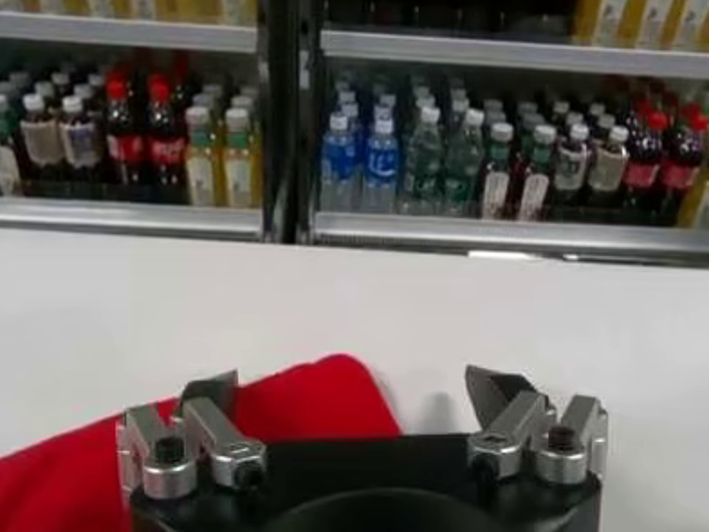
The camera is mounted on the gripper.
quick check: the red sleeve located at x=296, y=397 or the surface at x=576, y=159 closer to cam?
red sleeve located at x=296, y=397
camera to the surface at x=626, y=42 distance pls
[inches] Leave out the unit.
39.8
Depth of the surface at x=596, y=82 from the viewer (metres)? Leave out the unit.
1.248
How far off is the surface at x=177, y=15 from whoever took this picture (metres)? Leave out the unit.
1.005
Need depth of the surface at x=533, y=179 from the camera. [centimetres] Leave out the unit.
111.7
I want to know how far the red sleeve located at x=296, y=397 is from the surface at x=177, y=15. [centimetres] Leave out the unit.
94.7
